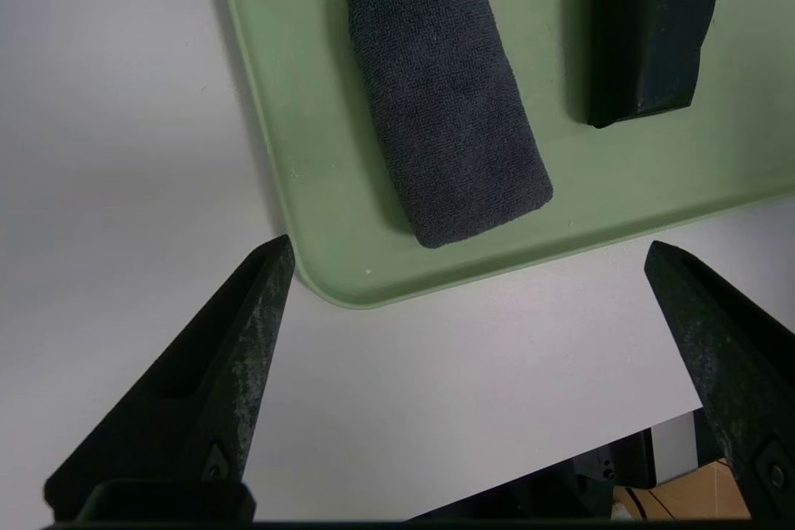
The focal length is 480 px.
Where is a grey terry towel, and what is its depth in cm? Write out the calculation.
Location: (470, 177)
Opposite edges: (375, 130), (515, 82)
Span in the image = √((515 - 375)² + (130 - 82)²) = 148 px
Physical span ≈ 6.8 cm
Depth = focal length × physical span / span in the image = 480 × 6.8 / 148 = 22.1 cm
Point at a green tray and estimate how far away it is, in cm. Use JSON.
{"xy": [760, 144], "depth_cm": 31.0}
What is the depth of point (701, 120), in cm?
29.4
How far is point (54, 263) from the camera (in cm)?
21.2
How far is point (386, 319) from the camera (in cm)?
26.1
